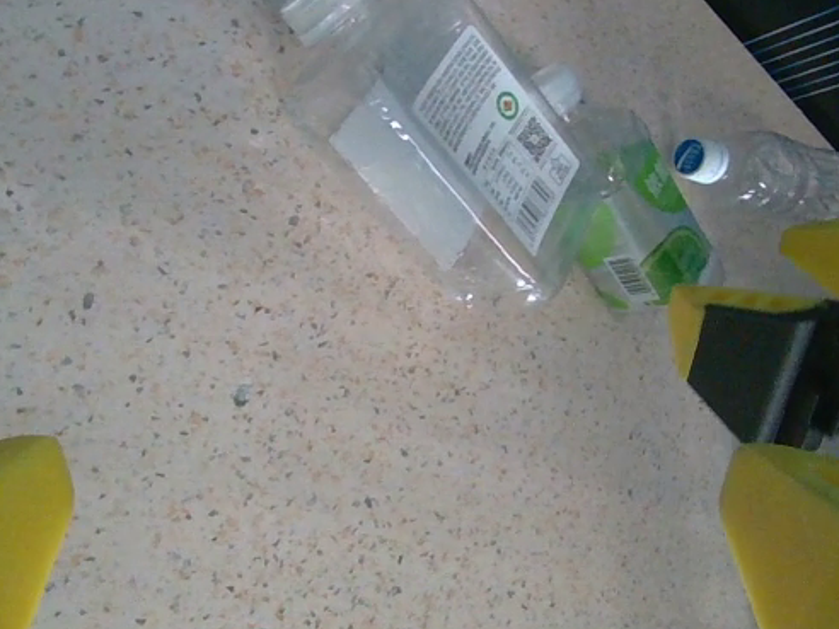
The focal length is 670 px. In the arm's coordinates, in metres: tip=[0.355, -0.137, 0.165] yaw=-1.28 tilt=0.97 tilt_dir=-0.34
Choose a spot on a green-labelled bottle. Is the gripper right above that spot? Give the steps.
Green-labelled bottle: at (635, 229)
Where the gripper would land: (76, 433)
Gap right in the image: about 0.242 m
Gap up in the image: about 0.099 m
Image right, in the arm's axes = (cos(yaw), sin(yaw)) = (cos(-1.28), sin(-1.28)) = (0.287, -0.958)
Image up, in the arm's axes = (-sin(yaw), cos(yaw)) = (0.958, 0.287)
Move = gap right * image right + gap up * image up = 0.242 * (0.287, -0.958) + 0.099 * (0.958, 0.287) = (0.164, -0.203) m
New position = tip + move = (0.355, -0.137) + (0.164, -0.203) = (0.519, -0.340) m
Length of the move = sqrt(0.164^2 + (-0.203)^2) = 0.261 m
Lined up (within 0.02 m)? 0.261 >= 0.02, so no
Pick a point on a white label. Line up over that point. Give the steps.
White label: at (485, 138)
Where the gripper would land: (76, 433)
Gap right in the image: about 0.131 m
Gap up in the image: about 0.117 m
Image right, in the arm's axes = (cos(yaw), sin(yaw)) = (cos(-1.28), sin(-1.28)) = (0.287, -0.958)
Image up, in the arm's axes = (-sin(yaw), cos(yaw)) = (0.958, 0.287)
Move = gap right * image right + gap up * image up = 0.131 * (0.287, -0.958) + 0.117 * (0.958, 0.287) = (0.150, -0.092) m
New position = tip + move = (0.355, -0.137) + (0.150, -0.092) = (0.505, -0.229) m
Length of the move = sqrt(0.150^2 + (-0.092)^2) = 0.176 m
Lined up before the move (within 0.02 m)? 0.176 >= 0.02, so no
